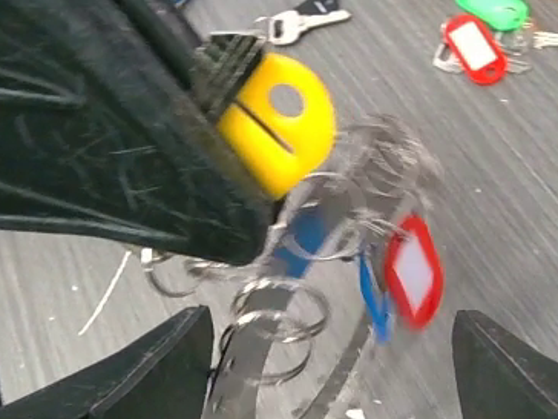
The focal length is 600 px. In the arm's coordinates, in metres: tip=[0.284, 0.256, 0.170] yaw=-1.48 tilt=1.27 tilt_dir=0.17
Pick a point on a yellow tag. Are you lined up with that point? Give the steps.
Yellow tag: pixel (278, 158)
Where the gripper would land if lowered straight down: (331, 321)
Error right in the image ≈ 0.008 m (as if seen from straight overhead; perspective puts the point's pixel left of the landing spot)
Error up in the image ≈ 0.010 m
Image right, in the arm's axes = (cos(yaw), sin(yaw)) = (cos(-1.48), sin(-1.48)) = (0.091, -0.996)
Image up, in the arm's axes = (-sin(yaw), cos(yaw)) = (0.996, 0.091)
Move = error right × image right + error up × image up = 0.008 × (0.091, -0.996) + 0.010 × (0.996, 0.091) = (0.011, -0.007) m
Goal = tip + move = (0.284, 0.256) + (0.011, -0.007) = (0.295, 0.249) m
Distance to move = √(0.011² + (-0.007)²) = 0.013 m
Lined up (within 0.02 m)? 0.013 < 0.02, so yes
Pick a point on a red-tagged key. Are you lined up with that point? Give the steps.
Red-tagged key: pixel (482, 59)
Where the gripper would land if lowered straight down: (331, 321)
Error right in the image ≈ 0.047 m
Error up in the image ≈ 0.186 m
Image right, in the arm's axes = (cos(yaw), sin(yaw)) = (cos(-1.48), sin(-1.48)) = (0.091, -0.996)
Image up, in the arm's axes = (-sin(yaw), cos(yaw)) = (0.996, 0.091)
Move = error right × image right + error up × image up = 0.047 × (0.091, -0.996) + 0.186 × (0.996, 0.091) = (0.190, -0.030) m
Goal = tip + move = (0.284, 0.256) + (0.190, -0.030) = (0.474, 0.226) m
Distance to move = √(0.190² + (-0.030)²) = 0.192 m
Lined up (within 0.02 m)? 0.192 ≥ 0.02, so no
